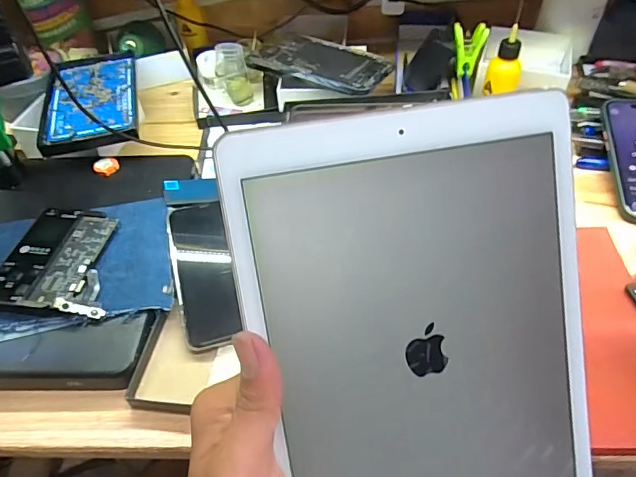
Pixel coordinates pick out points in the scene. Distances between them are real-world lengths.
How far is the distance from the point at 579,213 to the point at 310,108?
0.285m

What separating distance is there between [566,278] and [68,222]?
398 mm

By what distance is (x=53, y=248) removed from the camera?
40.9 centimetres

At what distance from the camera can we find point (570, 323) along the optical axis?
0.243 meters

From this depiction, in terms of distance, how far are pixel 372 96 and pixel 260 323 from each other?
35.1 centimetres

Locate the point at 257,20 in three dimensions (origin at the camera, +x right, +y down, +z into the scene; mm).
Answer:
(-91, -326, 714)

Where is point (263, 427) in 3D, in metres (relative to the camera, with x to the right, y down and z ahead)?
(-0.023, 0.080, 0.201)

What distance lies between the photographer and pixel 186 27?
635 millimetres

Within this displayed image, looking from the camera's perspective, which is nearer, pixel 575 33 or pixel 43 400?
pixel 43 400

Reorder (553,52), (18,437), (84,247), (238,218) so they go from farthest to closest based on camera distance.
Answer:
(553,52) > (84,247) > (18,437) > (238,218)

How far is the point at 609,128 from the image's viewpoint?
1.583ft

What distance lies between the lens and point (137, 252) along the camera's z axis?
41.6 centimetres

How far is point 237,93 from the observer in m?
0.589

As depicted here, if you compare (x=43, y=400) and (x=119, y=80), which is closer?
(x=43, y=400)

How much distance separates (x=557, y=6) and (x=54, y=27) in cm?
61.2

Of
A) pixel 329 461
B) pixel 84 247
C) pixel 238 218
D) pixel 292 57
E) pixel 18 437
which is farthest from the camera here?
pixel 292 57

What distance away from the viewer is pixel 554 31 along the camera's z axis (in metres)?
0.583

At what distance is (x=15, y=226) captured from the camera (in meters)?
0.448

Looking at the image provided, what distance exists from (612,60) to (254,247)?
593 millimetres

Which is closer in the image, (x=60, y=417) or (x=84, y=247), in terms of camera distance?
(x=60, y=417)

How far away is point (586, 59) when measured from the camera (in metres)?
0.602

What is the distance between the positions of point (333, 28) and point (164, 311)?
46.0cm

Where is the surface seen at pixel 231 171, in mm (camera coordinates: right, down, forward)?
(-37, -29, 205)
